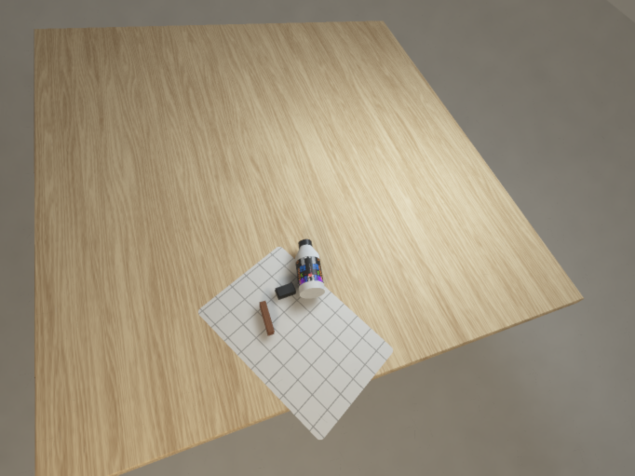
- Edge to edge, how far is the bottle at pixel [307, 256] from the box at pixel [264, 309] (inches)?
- 2.6 inches
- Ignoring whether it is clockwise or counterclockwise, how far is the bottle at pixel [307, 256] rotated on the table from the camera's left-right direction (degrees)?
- 82°
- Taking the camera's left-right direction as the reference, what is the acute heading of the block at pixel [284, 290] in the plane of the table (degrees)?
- 24°
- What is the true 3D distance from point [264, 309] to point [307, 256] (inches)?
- 5.3 inches
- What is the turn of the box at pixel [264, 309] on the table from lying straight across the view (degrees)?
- 71°
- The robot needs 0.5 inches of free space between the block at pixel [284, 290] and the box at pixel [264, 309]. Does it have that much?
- yes
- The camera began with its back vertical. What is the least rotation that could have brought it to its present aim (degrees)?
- 57°
